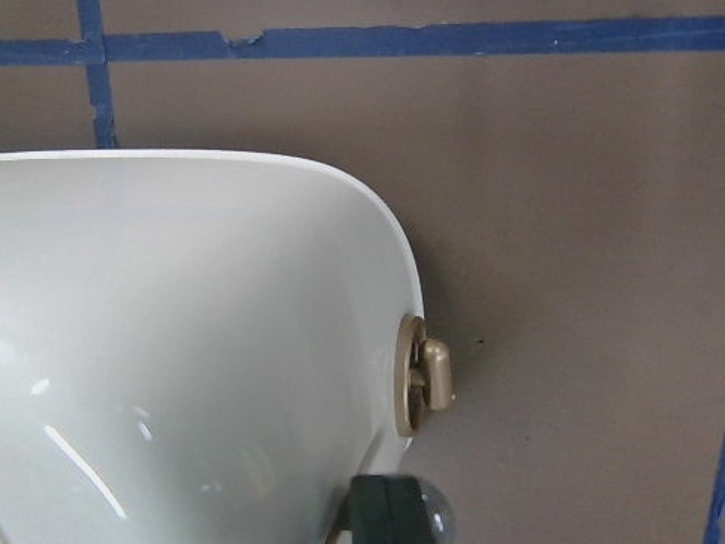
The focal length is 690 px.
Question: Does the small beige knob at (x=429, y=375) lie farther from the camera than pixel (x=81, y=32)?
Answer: no

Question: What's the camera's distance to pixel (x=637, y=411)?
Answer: about 25.5 cm

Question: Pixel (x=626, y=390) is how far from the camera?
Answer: about 25.3 cm

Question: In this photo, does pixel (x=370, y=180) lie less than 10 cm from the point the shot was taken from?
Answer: no

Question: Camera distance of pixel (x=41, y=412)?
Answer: about 11.7 cm

